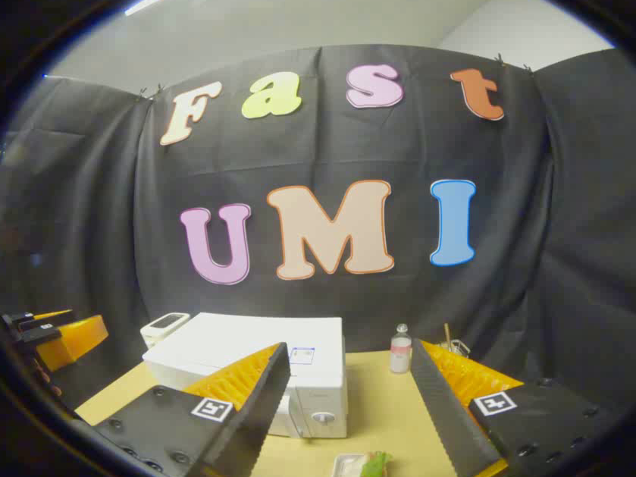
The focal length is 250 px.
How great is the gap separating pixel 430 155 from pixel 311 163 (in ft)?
1.210

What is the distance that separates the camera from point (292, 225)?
0.726 meters

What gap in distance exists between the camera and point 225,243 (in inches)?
30.73

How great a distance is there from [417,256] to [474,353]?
541 mm

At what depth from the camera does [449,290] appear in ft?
2.263

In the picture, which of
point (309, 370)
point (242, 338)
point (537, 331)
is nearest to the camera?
point (309, 370)

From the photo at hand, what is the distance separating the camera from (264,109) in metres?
0.710

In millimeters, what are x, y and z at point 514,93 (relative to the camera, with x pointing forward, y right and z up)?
(543, 753, 684)

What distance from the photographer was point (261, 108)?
0.712 m

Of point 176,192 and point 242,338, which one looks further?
point 176,192

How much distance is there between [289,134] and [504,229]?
783 millimetres

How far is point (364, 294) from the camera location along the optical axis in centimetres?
72.7

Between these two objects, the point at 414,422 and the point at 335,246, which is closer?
the point at 414,422

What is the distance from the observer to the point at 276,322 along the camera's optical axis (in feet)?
1.879

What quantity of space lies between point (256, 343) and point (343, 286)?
0.351 meters

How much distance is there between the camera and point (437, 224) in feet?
2.187

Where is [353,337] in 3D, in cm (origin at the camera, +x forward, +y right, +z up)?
(75.3, 11.4, -37.8)
